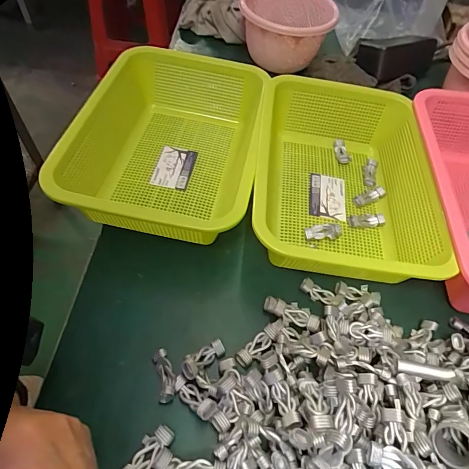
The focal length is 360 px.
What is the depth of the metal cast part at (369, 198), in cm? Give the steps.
Edge pixels: (353, 203), (385, 191)
Physical span ~ 4.2 cm
Span in pixels = sqrt((385 - 353)**2 + (203 - 191)**2) = 34 px
Depth = focal length * physical span / span in pixels = 360 * 4.2 / 34 = 44.5 cm
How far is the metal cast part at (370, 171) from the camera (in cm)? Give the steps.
Edge pixels: (371, 158), (368, 188)
Physical span ~ 3.9 cm
Span in pixels = sqrt((371 - 368)**2 + (188 - 158)**2) = 30 px
Depth = focal length * physical span / span in pixels = 360 * 3.9 / 30 = 46.8 cm
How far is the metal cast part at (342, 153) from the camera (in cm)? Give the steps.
Edge pixels: (335, 139), (345, 164)
Physical span ~ 3.6 cm
Span in pixels = sqrt((345 - 335)**2 + (164 - 139)**2) = 27 px
Depth = focal length * physical span / span in pixels = 360 * 3.6 / 27 = 48.0 cm
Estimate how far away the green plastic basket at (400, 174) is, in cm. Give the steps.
Edge pixels: (355, 85), (355, 278)
Physical span ~ 21.9 cm
Span in pixels = 278 - 85 = 193 px
Depth = focal length * physical span / span in pixels = 360 * 21.9 / 193 = 40.8 cm
